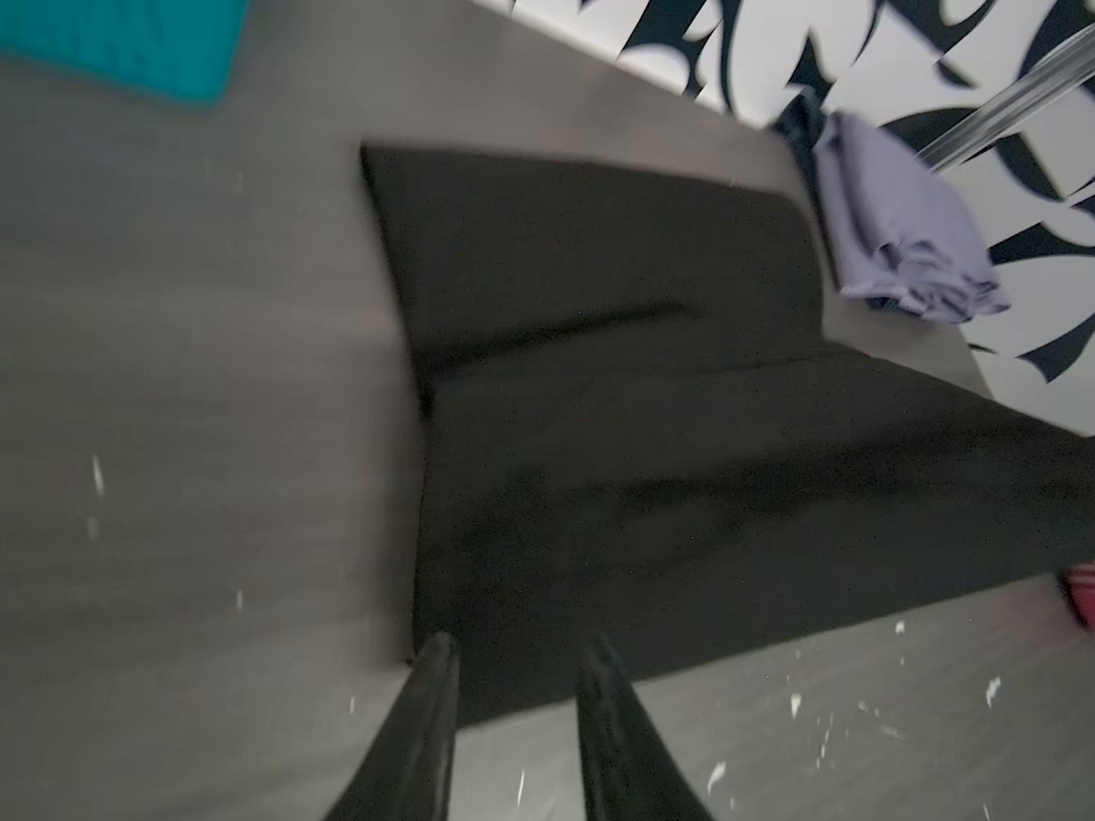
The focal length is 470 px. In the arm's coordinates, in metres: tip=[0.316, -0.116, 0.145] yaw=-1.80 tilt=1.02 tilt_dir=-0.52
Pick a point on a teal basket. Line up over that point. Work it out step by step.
Teal basket: at (156, 42)
Spot straight below the gripper: (379, 669)
Error right in the image ~ -0.134 m
Error up in the image ~ 0.221 m
Image right, in the arm's axes = (cos(yaw), sin(yaw)) = (cos(-1.80), sin(-1.80)) = (-0.227, -0.974)
Image up, in the arm's axes = (-sin(yaw), cos(yaw)) = (0.974, -0.227)
Move = error right * image right + error up * image up = -0.134 * (-0.227, -0.974) + 0.221 * (0.974, -0.227) = (0.246, 0.080) m
Target = tip + move = (0.316, -0.116) + (0.246, 0.080) = (0.562, -0.036) m
Length of the move = sqrt(0.246**2 + 0.080**2) = 0.259 m
Lined up to begin with (within 0.02 m)? 0.259 >= 0.02, so no
